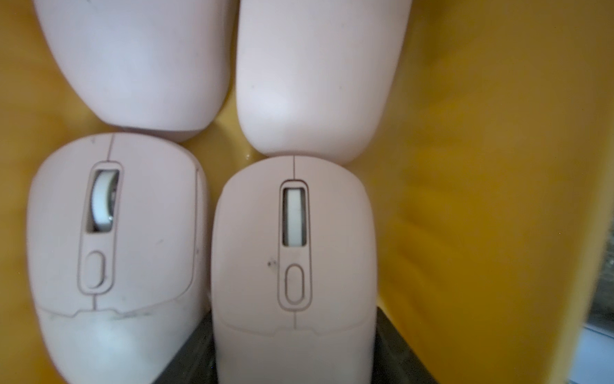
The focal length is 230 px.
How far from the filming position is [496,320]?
0.224 feet

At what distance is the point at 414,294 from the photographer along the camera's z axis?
0.100 m

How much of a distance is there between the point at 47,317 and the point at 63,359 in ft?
0.045

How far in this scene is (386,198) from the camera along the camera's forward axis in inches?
4.29

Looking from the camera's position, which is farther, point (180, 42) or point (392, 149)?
point (392, 149)

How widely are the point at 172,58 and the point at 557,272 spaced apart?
0.380ft

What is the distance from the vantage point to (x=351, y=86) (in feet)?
0.259

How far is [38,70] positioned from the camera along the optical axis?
2.97 inches

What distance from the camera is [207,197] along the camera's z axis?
8.4 centimetres

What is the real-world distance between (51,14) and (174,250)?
0.075m

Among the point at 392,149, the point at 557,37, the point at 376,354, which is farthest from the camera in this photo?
the point at 392,149

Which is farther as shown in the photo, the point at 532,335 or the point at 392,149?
the point at 392,149

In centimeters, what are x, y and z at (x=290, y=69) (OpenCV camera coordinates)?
(-0.6, -3.7, 7.5)

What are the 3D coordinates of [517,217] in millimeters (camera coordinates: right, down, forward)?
(54, 6, 63)

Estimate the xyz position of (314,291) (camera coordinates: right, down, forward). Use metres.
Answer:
(0.002, 0.027, 0.070)

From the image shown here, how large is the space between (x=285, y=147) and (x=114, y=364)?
86 mm

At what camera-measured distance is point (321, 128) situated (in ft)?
0.270

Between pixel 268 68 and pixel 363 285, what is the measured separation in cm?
7.2

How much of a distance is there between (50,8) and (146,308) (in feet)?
0.290

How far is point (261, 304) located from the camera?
68mm

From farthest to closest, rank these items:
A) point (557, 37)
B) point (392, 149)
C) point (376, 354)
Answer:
point (392, 149)
point (376, 354)
point (557, 37)

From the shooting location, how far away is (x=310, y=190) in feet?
0.255
